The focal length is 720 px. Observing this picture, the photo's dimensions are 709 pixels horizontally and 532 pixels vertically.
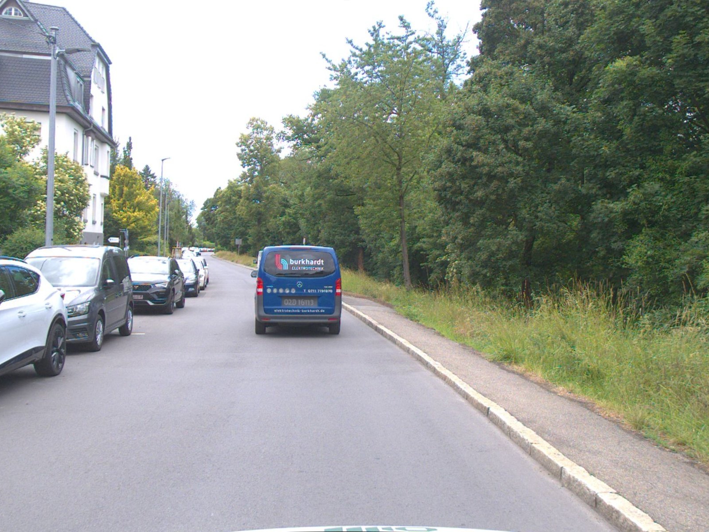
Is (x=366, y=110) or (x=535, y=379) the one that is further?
(x=366, y=110)

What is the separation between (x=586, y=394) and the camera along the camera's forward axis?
7.95m

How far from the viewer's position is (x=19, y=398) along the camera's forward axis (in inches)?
253

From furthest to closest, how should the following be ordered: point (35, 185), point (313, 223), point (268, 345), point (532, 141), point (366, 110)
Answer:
point (313, 223), point (366, 110), point (35, 185), point (532, 141), point (268, 345)

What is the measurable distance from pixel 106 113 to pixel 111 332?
44.4 meters

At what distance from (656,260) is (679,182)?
2079 mm

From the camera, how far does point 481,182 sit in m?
20.7

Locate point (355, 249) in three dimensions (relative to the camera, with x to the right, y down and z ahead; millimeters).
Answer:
(123, -1608, 73427)

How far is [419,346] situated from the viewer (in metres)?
11.8

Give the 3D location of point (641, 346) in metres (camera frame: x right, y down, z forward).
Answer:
(3.45, 0.92, 8.66)

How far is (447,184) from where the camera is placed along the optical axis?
21.3m

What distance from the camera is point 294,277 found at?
14.4m

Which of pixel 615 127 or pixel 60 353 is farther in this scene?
pixel 615 127

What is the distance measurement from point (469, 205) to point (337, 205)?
1832 inches

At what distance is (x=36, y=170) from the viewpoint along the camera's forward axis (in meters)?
34.8

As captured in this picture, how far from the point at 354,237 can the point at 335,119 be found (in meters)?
32.1

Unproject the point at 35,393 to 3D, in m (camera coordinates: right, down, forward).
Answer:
(-2.97, 1.13, 6.63)

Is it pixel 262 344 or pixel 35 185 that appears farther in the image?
pixel 35 185

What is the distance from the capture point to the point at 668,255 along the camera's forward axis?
56.6 feet

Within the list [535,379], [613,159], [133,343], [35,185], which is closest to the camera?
[535,379]

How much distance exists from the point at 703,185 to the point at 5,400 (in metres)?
16.1

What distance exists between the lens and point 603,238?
1975 cm

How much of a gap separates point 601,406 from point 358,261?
201ft
